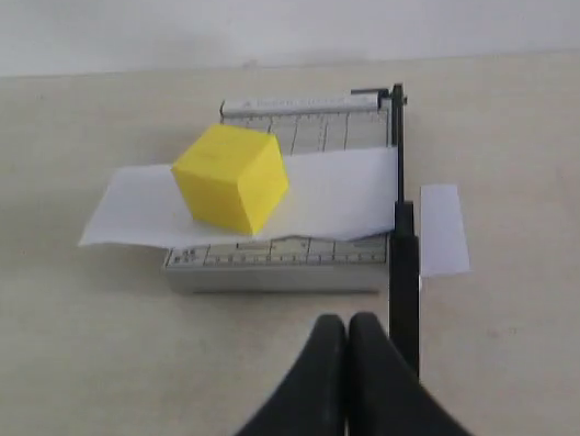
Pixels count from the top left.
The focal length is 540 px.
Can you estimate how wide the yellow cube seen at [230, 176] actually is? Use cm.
9.7 cm
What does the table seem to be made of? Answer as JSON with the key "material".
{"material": "wood"}
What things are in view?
Paper cutter, white paper, yellow cube, table, black gripper
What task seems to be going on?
Cutting paper with a paper cutter
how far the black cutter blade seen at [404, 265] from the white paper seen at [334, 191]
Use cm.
12.4 cm
